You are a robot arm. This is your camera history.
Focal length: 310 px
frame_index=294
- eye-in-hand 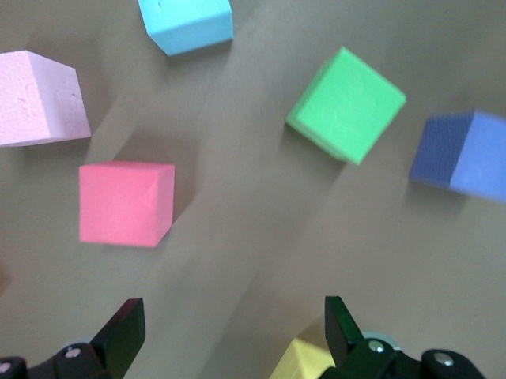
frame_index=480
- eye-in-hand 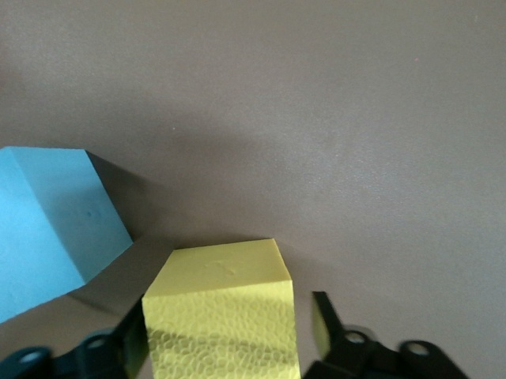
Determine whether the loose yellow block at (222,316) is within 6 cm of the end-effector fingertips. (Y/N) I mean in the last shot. Y.
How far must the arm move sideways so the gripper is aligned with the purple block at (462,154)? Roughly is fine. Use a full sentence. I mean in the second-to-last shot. The left/right gap between the gripper fingers and the purple block at (462,154) measures 18 cm to the right.
